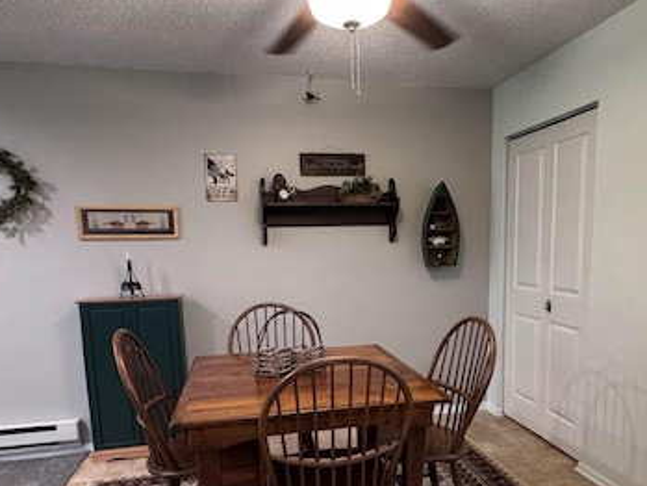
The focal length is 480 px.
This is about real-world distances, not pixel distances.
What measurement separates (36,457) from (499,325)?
10.9 ft

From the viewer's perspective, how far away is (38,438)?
308cm

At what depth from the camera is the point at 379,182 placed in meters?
3.54

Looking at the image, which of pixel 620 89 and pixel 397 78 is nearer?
pixel 620 89

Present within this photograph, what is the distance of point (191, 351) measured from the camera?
3329 millimetres

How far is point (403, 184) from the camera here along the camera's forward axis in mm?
3565

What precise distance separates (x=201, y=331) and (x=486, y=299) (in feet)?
7.09

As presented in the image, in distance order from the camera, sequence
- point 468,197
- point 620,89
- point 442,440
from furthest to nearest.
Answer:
1. point 468,197
2. point 620,89
3. point 442,440

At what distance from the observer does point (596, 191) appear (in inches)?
99.8

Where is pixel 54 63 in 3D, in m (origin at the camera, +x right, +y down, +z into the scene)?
(-1.62, -1.05, 3.25)

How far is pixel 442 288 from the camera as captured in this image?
11.8ft

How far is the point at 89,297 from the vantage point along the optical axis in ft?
10.6

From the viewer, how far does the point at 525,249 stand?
324cm

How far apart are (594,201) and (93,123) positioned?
9.97ft

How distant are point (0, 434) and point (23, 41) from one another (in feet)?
7.68

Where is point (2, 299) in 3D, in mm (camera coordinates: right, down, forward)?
(-2023, 391, 3182)

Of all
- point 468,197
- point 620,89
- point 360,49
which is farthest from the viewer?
point 468,197

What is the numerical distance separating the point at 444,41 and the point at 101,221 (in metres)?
2.35

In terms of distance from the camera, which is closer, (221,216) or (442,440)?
(442,440)

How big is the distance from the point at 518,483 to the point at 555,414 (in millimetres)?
667

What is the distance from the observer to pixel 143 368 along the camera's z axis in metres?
2.13

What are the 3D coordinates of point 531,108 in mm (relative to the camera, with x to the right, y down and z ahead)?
(1362, -844, 3175)

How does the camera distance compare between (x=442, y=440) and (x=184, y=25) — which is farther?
(x=184, y=25)
